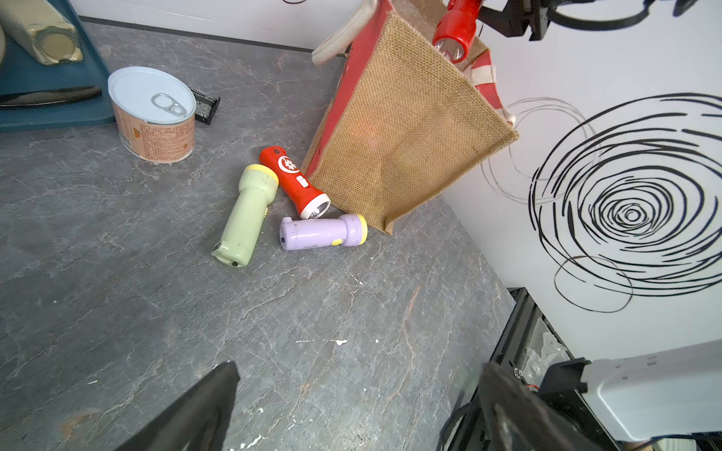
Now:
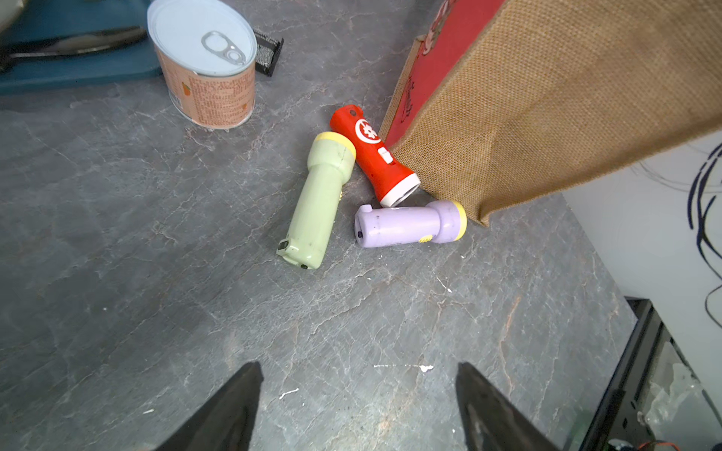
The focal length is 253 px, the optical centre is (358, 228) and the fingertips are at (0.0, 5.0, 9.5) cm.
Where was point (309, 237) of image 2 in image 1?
[237, 239]
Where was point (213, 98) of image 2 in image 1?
[159, 139]
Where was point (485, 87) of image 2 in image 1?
[364, 134]
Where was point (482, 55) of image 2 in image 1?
[355, 114]
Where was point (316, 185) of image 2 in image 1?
[245, 202]
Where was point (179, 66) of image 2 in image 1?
[132, 116]
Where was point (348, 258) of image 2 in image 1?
[274, 260]
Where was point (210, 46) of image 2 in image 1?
[158, 103]
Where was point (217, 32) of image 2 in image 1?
[164, 94]
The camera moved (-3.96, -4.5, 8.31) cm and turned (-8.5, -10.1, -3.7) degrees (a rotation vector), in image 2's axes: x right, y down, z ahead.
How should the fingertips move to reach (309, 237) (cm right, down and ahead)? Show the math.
Same point in image 1: (237, 239)
Lens distortion: small
Without the rotation = (237, 239) rotated by (8.5, 10.1, 3.7) degrees = (288, 196)
Parallax in y = 196 - 237 = -41 px
Pixels from centre = 196 - 228 = -32 px
Depth = (focal length · move down - pixels from centre · move ahead) / parallax = (253 · (-4.5) - (-32) · 8.31) / (-41) = (-1138.5 - (-265.92)) / (-41) = -872.58 / (-41) = 21.3 cm
Right of the camera = (x - centre x) · depth / focal length = (309 - 358) · 21.3 / 253 = -4.1 cm
Down from the camera = (y - centre y) · depth / focal length = (237 - 228) · 21.3 / 253 = 0.8 cm
From the fingertips = (right, down, depth) - fingertips = (-4.1, 0.8, 21.3) - (0.0, 5.0, 9.5) = (-4.1, -4.2, 11.8) cm
Would the fingertips close on that exact spot? no
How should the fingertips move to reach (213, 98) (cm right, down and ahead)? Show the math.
Same point in image 1: (159, 139)
Lens distortion: small
Without the rotation = (159, 139) rotated by (8.5, 10.1, 3.7) degrees = (220, 96)
Parallax in x = 220 - 213 = 7 px, too small to triangulate
Depth by eye ≈ 21.2 cm
Right of the camera ≈ -12.2 cm
Down from the camera ≈ -10.2 cm
From the fingertips = (right, down, depth) - fingertips = (-12.2, -10.2, 21.2) - (0.0, 5.0, 9.5) = (-12.2, -15.2, 11.7) cm
Would the fingertips close on that exact spot? no
